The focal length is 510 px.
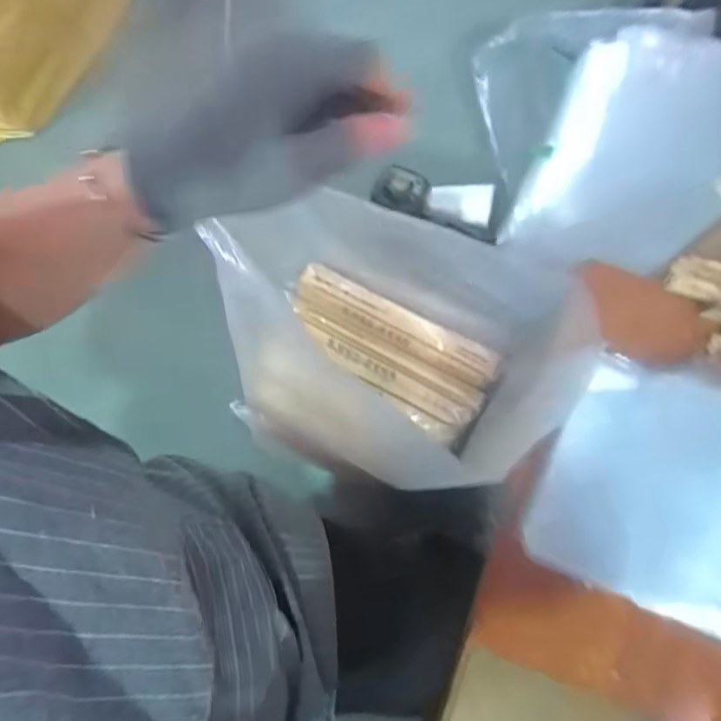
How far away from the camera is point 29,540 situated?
18.6cm

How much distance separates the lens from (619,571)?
0.42m

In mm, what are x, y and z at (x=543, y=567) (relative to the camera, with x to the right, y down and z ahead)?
(155, 178, 435)

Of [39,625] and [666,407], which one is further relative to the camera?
[666,407]

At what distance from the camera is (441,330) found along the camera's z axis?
55.8 cm

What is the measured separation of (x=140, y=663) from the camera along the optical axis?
0.671 ft

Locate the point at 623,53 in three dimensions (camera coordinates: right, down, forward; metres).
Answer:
(0.386, -0.450, 0.834)

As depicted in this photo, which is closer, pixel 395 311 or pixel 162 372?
pixel 395 311

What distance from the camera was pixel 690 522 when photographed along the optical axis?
0.42 meters

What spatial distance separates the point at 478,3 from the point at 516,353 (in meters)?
1.63

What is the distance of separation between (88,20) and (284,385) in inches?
47.65

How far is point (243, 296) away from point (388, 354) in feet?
0.54

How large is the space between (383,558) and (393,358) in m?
0.25

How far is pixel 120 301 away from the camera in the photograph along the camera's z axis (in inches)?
35.52

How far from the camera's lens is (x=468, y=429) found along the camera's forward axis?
54.7 cm

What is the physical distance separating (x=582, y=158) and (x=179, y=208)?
0.73 metres

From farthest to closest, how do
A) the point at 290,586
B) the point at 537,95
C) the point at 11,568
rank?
the point at 537,95
the point at 290,586
the point at 11,568

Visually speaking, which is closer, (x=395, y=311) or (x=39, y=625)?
(x=39, y=625)

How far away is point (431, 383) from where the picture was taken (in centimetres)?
55.5

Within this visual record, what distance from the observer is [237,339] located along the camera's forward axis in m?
0.56

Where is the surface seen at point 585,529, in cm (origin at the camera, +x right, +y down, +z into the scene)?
(19.0, 14.5, 43.9)

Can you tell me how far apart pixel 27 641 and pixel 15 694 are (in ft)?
0.06

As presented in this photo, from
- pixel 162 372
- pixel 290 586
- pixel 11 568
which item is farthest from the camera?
pixel 162 372
